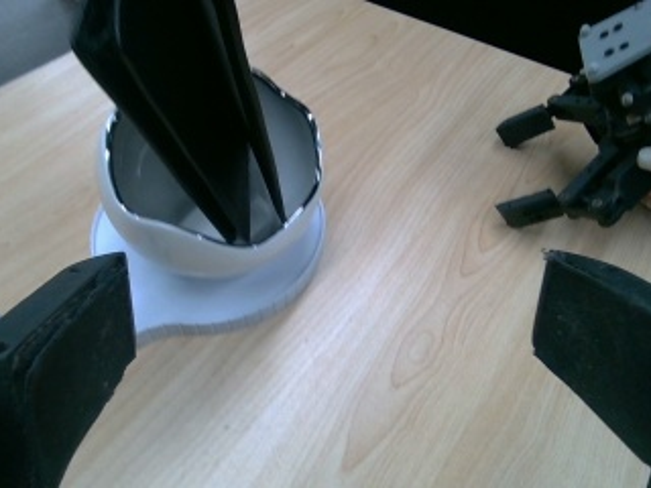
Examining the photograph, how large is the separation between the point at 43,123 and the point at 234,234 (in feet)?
0.90

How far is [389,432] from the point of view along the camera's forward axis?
252 millimetres

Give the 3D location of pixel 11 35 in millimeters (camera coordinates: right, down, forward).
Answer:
(-1121, -746, 1468)

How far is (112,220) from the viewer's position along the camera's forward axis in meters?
0.24

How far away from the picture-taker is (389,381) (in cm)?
26.9

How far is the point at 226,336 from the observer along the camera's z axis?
277 millimetres

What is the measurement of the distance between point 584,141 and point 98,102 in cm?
45.2

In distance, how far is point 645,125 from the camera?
0.959 feet

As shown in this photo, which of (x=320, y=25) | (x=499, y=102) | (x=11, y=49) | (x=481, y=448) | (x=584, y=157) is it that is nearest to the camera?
(x=481, y=448)

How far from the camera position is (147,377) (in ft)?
0.84

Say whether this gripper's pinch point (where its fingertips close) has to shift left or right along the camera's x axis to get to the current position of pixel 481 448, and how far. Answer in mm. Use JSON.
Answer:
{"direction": "right", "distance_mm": 86}

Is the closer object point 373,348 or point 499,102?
point 373,348

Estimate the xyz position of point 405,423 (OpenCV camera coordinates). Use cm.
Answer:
(4.5, 10.2, 25.5)

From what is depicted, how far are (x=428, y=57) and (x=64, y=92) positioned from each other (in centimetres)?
37.7

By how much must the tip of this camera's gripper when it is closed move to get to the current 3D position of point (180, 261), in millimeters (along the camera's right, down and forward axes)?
(-79, 2, 121)

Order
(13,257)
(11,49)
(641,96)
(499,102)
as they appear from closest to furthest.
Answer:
(641,96), (13,257), (499,102), (11,49)

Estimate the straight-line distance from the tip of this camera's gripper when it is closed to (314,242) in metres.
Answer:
0.20

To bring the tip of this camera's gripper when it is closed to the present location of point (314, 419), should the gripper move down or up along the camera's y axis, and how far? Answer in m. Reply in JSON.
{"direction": "down", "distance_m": 0.093}

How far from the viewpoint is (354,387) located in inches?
10.45

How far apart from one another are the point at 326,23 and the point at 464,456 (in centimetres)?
46.5

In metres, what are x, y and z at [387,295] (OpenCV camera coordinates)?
(0.041, 0.035, 0.304)

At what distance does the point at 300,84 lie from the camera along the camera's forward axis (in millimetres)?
441

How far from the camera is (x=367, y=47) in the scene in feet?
1.60

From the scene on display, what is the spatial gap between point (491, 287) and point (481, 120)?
0.18m

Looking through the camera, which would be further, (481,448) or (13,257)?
(13,257)

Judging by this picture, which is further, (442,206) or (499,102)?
(499,102)

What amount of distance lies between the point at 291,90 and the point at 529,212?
0.803 ft
